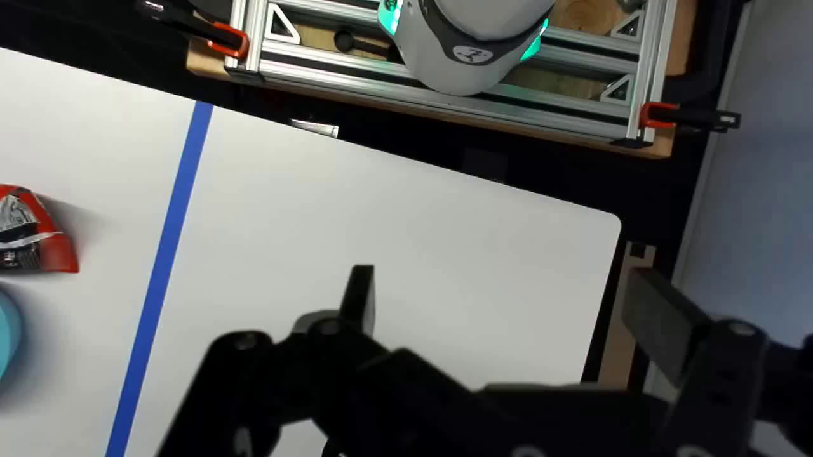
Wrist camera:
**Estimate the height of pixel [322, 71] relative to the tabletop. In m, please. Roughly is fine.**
0.05

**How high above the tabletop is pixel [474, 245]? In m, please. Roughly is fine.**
0.00

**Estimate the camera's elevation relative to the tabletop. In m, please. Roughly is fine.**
0.65

